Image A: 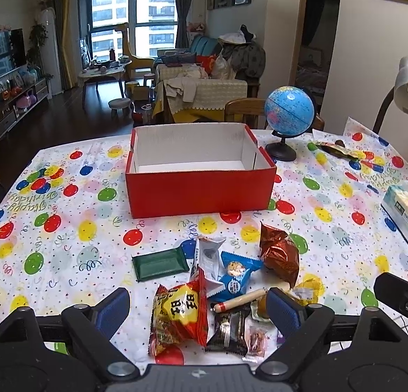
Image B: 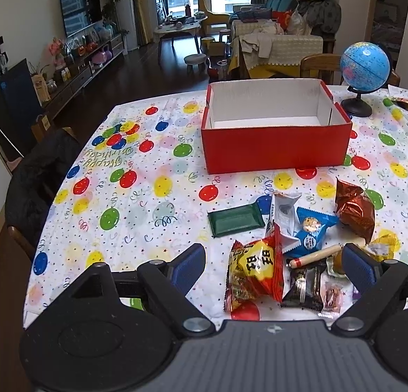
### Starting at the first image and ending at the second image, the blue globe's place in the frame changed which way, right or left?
Right

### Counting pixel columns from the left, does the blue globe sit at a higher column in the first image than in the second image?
No

